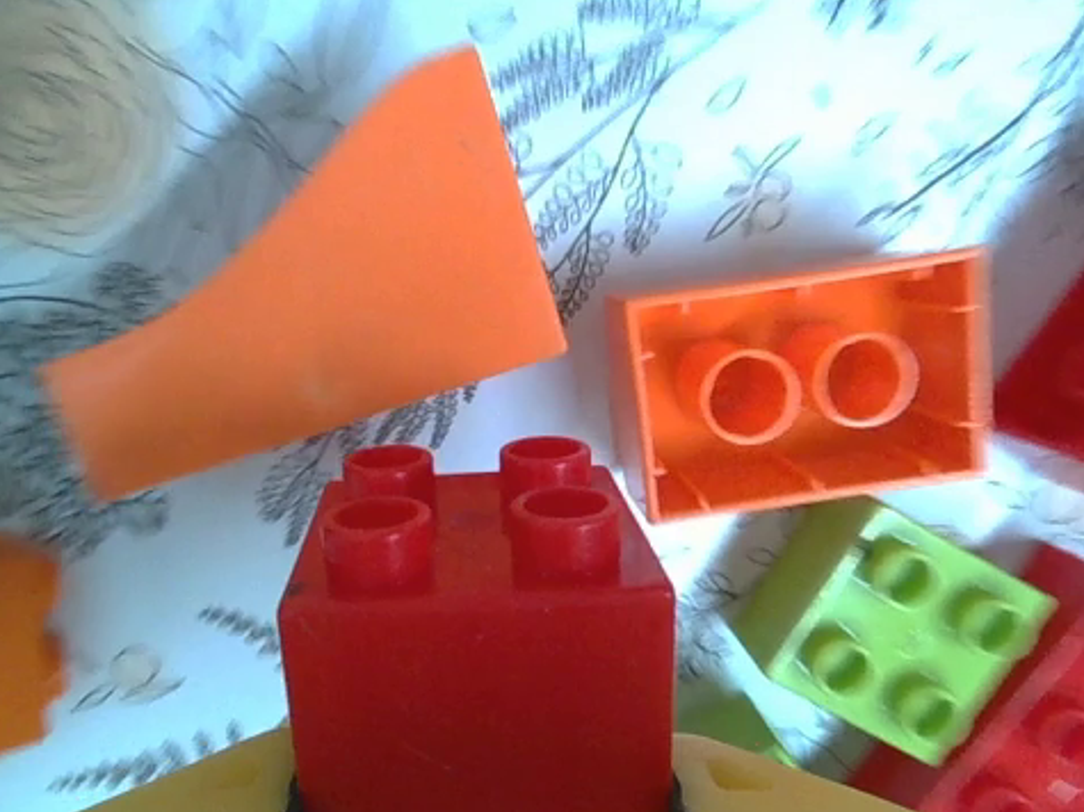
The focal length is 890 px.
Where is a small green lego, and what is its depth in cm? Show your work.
Location: (877, 619)
Edges: (838, 714), (937, 536)
Size in the image = sqrt((937 - 838)^2 + (714 - 536)^2) = 204 px
Actual size: about 3.1 cm
Depth = focal length * actual size / size in the image = 890 * 3.1 / 204 = 13.5 cm
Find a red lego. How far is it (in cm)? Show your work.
Location: (475, 619)
Edges: (292, 719), (672, 695)
Size in the image = sqrt((672 - 292)^2 + (719 - 695)^2) = 381 px
Actual size: about 3.1 cm
Depth = focal length * actual size / size in the image = 890 * 3.1 / 381 = 7.2 cm
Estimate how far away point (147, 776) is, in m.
0.16
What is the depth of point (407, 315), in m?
0.11
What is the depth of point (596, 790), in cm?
7.5
